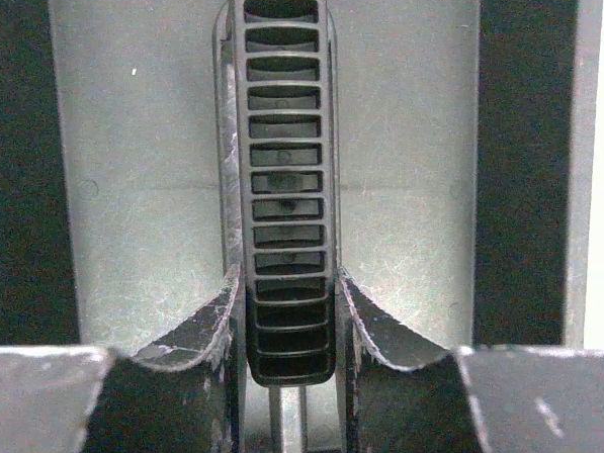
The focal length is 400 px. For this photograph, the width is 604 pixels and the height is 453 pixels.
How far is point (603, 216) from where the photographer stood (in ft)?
0.618

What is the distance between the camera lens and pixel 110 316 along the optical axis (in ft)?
0.553

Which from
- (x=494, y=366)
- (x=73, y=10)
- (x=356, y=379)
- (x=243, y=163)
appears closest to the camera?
(x=494, y=366)

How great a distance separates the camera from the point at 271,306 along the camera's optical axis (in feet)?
0.373

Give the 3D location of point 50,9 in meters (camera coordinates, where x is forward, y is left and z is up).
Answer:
(0.155, 0.099, 0.086)

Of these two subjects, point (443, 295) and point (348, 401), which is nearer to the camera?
point (348, 401)

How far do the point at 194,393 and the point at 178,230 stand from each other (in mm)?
129

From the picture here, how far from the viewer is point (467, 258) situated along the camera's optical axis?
183mm

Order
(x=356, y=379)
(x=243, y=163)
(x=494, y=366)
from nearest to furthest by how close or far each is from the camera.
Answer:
(x=494, y=366) < (x=356, y=379) < (x=243, y=163)

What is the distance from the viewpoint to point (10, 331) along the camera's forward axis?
131 millimetres

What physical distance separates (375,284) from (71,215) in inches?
5.28

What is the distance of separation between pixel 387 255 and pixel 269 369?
8.6cm

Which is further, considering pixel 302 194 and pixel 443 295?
pixel 443 295

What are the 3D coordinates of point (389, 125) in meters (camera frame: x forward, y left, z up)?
(0.173, -0.038, 0.044)

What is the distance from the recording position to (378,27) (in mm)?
169

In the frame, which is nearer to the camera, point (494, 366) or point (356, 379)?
point (494, 366)

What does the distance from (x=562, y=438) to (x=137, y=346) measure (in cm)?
17.1

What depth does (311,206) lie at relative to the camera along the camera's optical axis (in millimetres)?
119

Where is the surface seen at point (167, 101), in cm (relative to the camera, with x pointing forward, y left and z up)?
(16.3, 5.6, 5.2)

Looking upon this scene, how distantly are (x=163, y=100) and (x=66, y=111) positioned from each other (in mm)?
39

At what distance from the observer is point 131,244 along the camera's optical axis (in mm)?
167

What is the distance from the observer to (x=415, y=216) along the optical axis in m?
0.179

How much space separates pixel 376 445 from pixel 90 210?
14.7 cm
